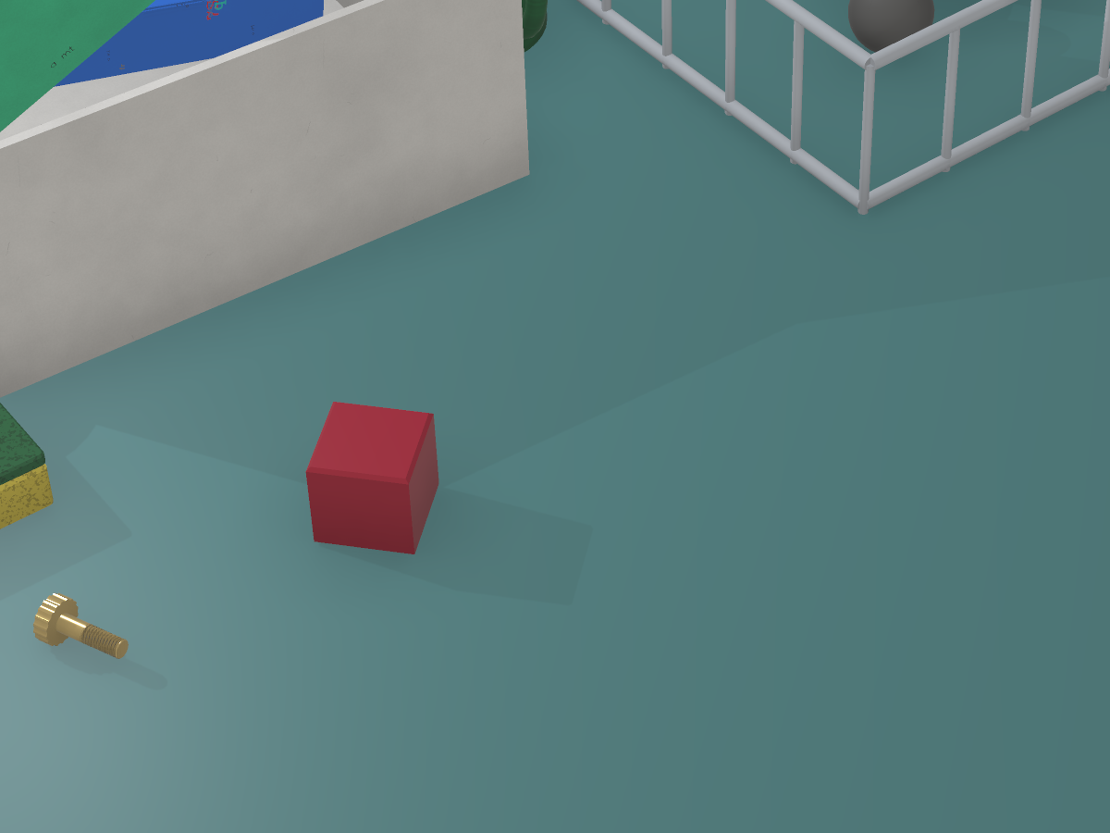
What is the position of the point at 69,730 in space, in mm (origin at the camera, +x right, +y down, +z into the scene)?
(-179, 116, 1111)

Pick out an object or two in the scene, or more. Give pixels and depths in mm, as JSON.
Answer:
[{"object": "cube", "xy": [373, 478], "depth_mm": 1148}]

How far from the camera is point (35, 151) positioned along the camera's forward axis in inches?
46.69

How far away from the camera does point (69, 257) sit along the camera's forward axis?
122.7cm

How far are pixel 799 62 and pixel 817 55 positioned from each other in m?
0.100

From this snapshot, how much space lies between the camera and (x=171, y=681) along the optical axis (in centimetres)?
112.8

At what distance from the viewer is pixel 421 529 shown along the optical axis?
1.178m

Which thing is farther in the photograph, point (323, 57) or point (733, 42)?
point (733, 42)

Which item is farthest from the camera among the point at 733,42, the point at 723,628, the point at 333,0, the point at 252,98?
the point at 333,0

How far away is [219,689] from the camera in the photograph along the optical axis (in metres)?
1.124

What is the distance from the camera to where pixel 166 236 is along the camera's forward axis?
124.9 centimetres

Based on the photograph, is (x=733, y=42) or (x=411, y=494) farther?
(x=733, y=42)

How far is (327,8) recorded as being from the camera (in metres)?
1.444

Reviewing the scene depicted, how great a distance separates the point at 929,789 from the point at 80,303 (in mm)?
410

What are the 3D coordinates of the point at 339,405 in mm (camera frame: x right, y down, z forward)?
(-84, -4, 1178)

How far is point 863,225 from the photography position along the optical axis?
1315mm

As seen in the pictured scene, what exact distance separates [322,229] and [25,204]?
148 mm

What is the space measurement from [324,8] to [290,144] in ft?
0.663
